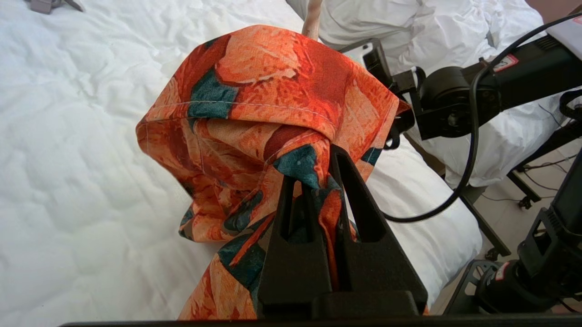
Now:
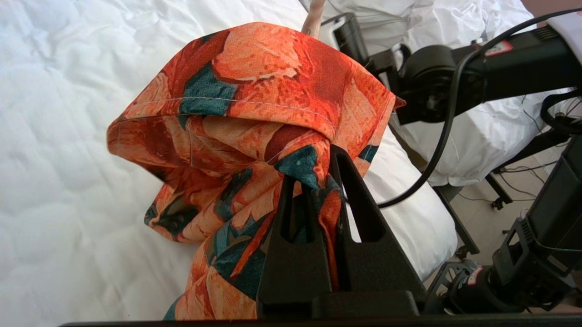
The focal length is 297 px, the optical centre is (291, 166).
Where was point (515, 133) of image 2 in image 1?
[533, 129]
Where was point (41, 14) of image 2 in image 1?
[84, 59]
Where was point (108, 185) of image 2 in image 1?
[148, 202]
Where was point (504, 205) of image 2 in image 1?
[533, 203]
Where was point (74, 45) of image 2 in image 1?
[112, 83]
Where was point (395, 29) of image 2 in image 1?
[400, 39]
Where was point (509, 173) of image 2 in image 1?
[533, 170]
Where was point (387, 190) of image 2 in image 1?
[405, 192]
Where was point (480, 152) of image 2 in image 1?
[498, 150]
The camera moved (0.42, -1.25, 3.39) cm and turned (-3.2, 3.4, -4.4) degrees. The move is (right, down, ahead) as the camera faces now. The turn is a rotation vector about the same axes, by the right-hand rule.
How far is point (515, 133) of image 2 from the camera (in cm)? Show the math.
Match in image 1: (533, 129)
Lens distortion: small
Without the rotation = (533, 129) rotated by (3.2, -3.4, 4.4) degrees = (509, 131)
Parallax in x = 509 - 515 = -6 px, too small to triangulate
Depth by eye ~ 111.2 cm
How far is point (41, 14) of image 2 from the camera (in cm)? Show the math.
Match in image 1: (84, 59)
Lens distortion: small
Without the rotation = (84, 59) rotated by (3.2, -3.4, 4.4) degrees = (61, 17)
Parallax in x = 61 - 41 = 20 px
Pixels from centre = 61 - 291 = -230 px
Depth = (focal length * move right - pixels from centre * move ahead) / parallax = (297 * 0.42 - (-230) * 3.39) / 20 = (124.74 - (-779.7)) / 20 = 904.44 / 20 = 45.2 cm
